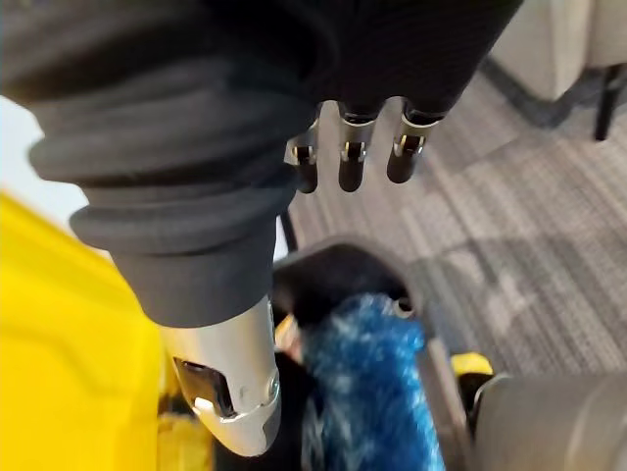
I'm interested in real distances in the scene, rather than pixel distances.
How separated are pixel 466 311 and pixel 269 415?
1.936 ft

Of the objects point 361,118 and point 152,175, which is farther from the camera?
point 361,118

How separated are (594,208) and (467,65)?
2.102 ft

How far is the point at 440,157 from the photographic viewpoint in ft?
2.358

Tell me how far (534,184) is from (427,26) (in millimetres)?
665

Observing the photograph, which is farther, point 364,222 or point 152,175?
point 364,222

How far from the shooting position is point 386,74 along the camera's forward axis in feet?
0.256

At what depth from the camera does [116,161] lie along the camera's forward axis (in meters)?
0.047

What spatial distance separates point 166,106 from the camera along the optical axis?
0.044m

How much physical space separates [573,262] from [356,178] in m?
0.532

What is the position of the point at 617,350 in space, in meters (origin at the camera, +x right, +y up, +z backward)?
(0.481, -0.162, -0.447)

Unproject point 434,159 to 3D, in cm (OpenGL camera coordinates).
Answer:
(31.4, 21.1, -72.5)

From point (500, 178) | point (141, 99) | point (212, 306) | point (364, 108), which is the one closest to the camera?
point (141, 99)

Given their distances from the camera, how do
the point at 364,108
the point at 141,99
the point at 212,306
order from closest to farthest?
the point at 141,99 → the point at 212,306 → the point at 364,108

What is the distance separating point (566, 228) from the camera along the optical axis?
52.6 centimetres

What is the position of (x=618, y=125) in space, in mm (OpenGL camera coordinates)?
(588, 227, -544)

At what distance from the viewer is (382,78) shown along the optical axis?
0.079 meters

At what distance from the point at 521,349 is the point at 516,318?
53 millimetres

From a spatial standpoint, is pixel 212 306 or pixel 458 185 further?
pixel 458 185

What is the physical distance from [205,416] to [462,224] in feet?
2.205

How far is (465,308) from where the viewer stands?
0.579m

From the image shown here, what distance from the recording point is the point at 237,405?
80 millimetres

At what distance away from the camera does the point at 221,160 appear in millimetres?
50
